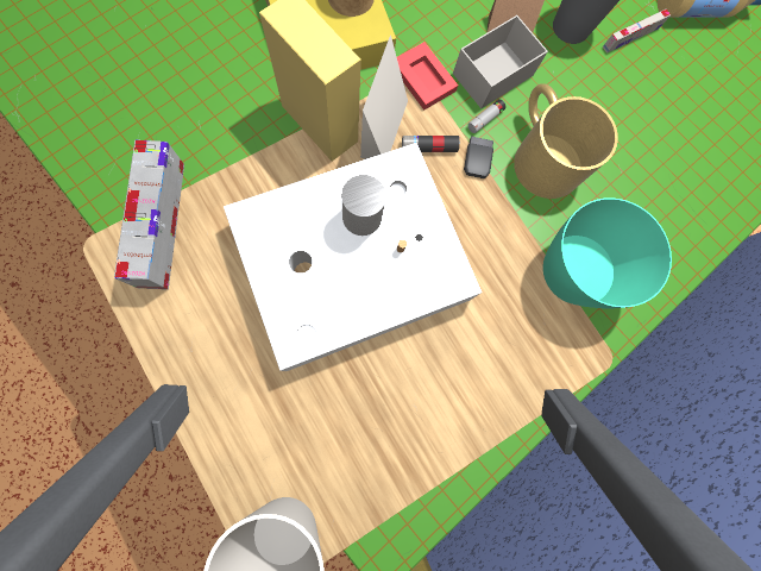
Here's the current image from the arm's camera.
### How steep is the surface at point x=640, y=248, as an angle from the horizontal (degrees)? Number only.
80

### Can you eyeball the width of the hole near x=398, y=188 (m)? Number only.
0.02

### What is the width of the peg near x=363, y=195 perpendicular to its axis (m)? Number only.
0.04

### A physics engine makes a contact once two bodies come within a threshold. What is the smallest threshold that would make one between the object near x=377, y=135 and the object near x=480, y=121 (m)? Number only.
0.08

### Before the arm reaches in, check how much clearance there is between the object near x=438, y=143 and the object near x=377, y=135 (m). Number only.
0.01

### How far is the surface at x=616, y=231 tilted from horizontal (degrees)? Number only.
78

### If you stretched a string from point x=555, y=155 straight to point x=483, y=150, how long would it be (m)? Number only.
0.09

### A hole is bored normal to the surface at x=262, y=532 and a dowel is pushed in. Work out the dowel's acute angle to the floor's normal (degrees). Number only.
1

